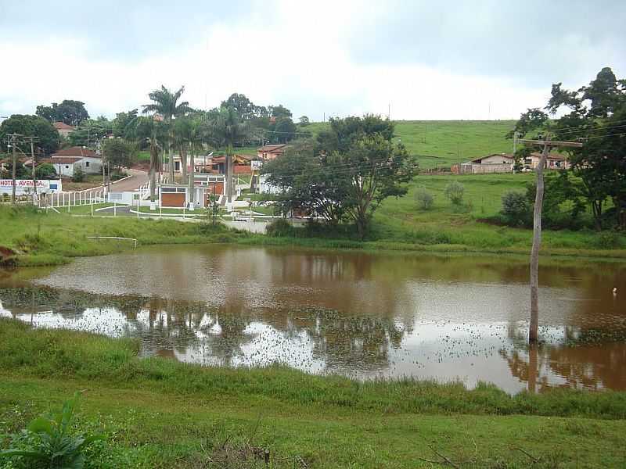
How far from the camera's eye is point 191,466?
725 cm

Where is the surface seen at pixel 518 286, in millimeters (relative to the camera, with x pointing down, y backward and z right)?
(2711, -29500, 10701)

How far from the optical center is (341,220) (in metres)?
51.5

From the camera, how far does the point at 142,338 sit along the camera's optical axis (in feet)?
59.6

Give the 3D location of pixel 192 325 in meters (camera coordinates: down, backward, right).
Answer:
(3.22, -20.02, -4.25)

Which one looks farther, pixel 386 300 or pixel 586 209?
pixel 586 209

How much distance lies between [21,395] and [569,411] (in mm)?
11473

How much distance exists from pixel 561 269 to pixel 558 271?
1.18 meters

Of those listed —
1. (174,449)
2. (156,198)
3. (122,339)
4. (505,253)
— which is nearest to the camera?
(174,449)

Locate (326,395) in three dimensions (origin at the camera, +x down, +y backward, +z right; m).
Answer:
(3.59, -12.59, 0.30)

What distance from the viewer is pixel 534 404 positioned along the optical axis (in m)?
12.7

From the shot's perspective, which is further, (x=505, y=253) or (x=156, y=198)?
(x=156, y=198)

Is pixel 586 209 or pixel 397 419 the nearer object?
pixel 397 419

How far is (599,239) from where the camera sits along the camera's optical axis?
145 feet

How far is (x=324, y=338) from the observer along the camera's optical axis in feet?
61.5

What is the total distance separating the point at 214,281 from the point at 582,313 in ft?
55.5

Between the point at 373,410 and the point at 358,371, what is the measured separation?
3.44 m

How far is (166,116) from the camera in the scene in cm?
6719

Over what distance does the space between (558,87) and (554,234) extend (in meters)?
12.0

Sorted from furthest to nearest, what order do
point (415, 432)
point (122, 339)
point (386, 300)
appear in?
point (386, 300) → point (122, 339) → point (415, 432)

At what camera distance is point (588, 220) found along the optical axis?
48.2 metres

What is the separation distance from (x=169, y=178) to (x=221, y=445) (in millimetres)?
71933

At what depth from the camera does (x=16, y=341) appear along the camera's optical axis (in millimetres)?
15344
